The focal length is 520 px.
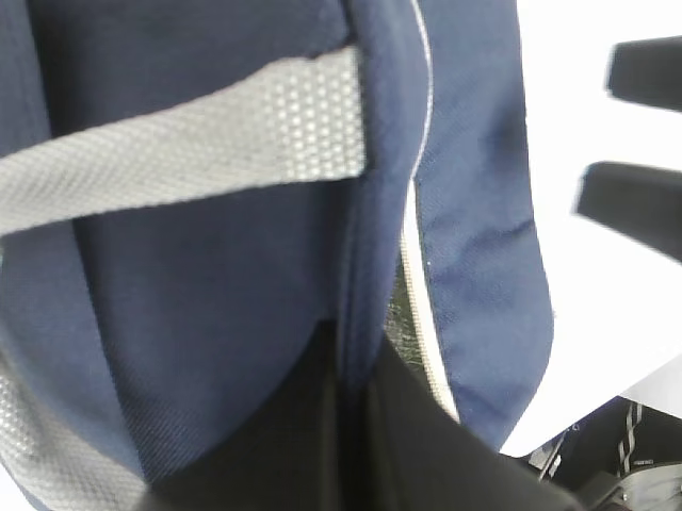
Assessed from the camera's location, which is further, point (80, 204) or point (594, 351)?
point (594, 351)

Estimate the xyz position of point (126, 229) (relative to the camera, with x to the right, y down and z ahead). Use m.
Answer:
(-0.049, -0.002, 0.121)

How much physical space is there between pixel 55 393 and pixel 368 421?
87mm

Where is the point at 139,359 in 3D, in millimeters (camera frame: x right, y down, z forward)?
(-49, 29, 128)

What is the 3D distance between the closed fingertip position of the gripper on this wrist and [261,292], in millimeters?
29

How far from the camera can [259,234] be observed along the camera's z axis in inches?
4.94

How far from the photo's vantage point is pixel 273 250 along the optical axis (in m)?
0.127

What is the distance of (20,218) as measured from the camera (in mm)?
107

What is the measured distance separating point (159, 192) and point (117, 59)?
0.035 m

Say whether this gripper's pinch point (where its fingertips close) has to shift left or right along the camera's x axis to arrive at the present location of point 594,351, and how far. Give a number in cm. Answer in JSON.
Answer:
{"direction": "right", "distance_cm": 25.7}

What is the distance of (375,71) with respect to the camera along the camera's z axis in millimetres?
98

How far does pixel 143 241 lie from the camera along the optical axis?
0.122 metres

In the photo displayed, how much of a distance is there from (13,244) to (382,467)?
3.84 inches

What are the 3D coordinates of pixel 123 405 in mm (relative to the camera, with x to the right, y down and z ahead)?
(-53, 41, 129)

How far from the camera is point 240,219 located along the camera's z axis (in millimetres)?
124

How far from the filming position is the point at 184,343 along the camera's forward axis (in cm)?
12.8

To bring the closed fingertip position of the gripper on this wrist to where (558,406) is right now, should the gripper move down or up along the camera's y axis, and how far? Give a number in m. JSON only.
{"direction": "down", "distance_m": 0.135}

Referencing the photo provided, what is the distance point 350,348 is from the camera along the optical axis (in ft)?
0.333

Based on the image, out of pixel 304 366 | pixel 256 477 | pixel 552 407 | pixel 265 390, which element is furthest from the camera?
pixel 552 407

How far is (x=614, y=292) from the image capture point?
541 millimetres

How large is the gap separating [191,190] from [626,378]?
61.6 cm

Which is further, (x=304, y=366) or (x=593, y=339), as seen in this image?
(x=593, y=339)

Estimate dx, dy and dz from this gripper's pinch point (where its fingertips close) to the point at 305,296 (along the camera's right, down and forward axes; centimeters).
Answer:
(-1.1, -1.7, 0.7)

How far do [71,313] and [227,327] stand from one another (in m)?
0.036

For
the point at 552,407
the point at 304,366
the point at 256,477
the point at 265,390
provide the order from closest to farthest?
the point at 256,477 < the point at 304,366 < the point at 265,390 < the point at 552,407

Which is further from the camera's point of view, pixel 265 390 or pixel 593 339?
pixel 593 339
